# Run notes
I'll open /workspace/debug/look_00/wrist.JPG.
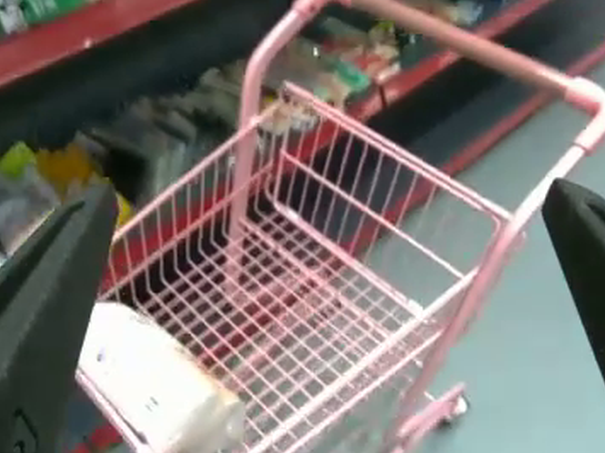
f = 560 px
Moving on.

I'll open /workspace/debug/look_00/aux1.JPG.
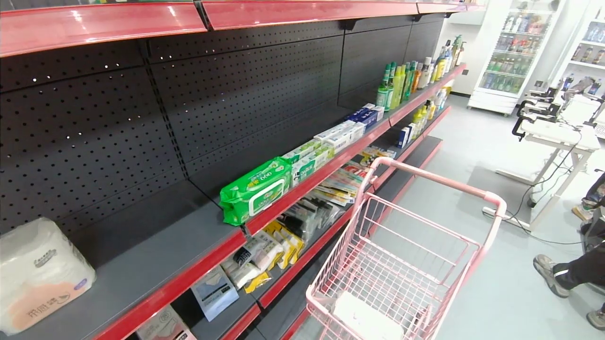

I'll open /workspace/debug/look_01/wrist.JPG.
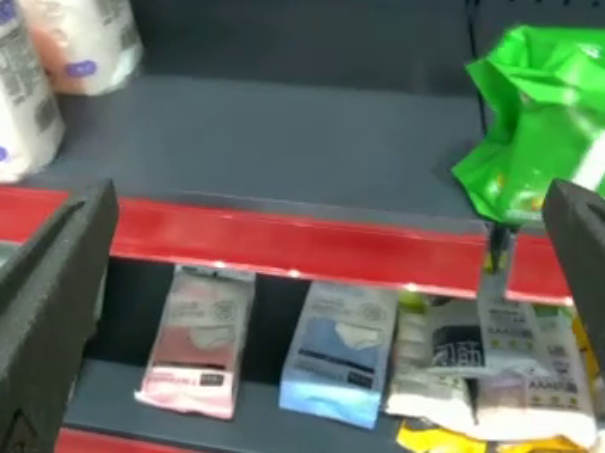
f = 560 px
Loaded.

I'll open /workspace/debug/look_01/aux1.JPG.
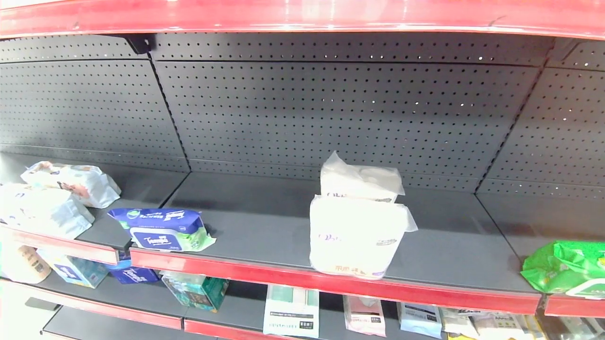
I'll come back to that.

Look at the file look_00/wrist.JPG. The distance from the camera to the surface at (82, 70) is 98.7cm.
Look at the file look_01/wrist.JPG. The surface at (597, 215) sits 11.7cm from the camera.
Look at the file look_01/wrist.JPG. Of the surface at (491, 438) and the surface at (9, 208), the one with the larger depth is the surface at (491, 438).
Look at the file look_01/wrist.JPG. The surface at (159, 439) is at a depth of 65.7cm.
